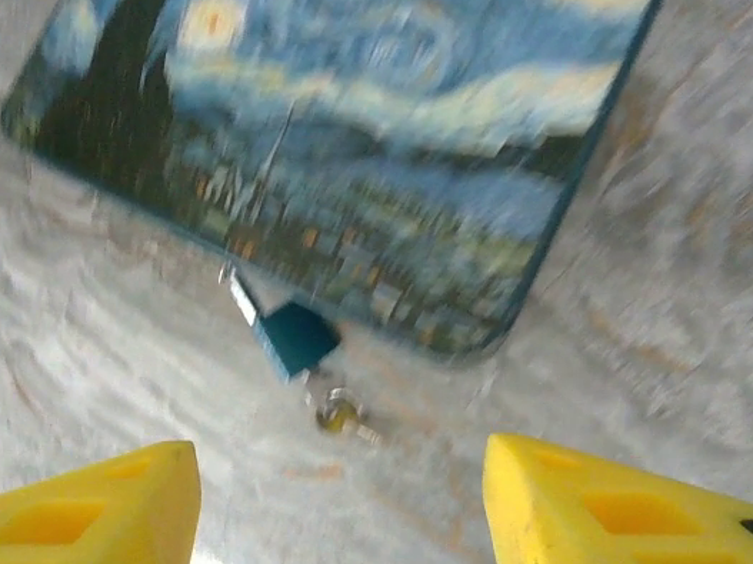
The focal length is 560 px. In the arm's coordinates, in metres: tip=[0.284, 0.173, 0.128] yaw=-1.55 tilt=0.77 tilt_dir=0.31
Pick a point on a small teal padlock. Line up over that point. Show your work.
Small teal padlock: at (297, 336)
Going straight down, the gripper lands at: (425, 435)
Error right in the image ≈ -0.042 m
Error up in the image ≈ 0.035 m
Image right, in the arm's axes = (cos(yaw), sin(yaw)) = (cos(-1.55), sin(-1.55)) = (0.021, -1.000)
Image up, in the arm's axes = (-sin(yaw), cos(yaw)) = (1.000, 0.021)
Move = error right * image right + error up * image up = -0.042 * (0.021, -1.000) + 0.035 * (1.000, 0.021) = (0.034, 0.043) m
Goal = tip + move = (0.284, 0.173) + (0.034, 0.043) = (0.318, 0.216) m
Length of the move = sqrt(0.034^2 + 0.043^2) = 0.055 m
Lined up already (within 0.02 m)? 0.055 >= 0.02, so no
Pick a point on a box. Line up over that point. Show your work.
Box: at (347, 110)
Going straight down, the gripper lands at: (425, 435)
Error right in the image ≈ -0.006 m
Error up in the image ≈ 0.085 m
Image right, in the arm's axes = (cos(yaw), sin(yaw)) = (cos(-1.55), sin(-1.55)) = (0.021, -1.000)
Image up, in the arm's axes = (-sin(yaw), cos(yaw)) = (1.000, 0.021)
Move = error right * image right + error up * image up = -0.006 * (0.021, -1.000) + 0.085 * (1.000, 0.021) = (0.085, 0.008) m
Goal = tip + move = (0.284, 0.173) + (0.085, 0.008) = (0.369, 0.181) m
Length of the move = sqrt(0.085^2 + 0.008^2) = 0.085 m
Lined up already (within 0.02 m)? 0.085 >= 0.02, so no
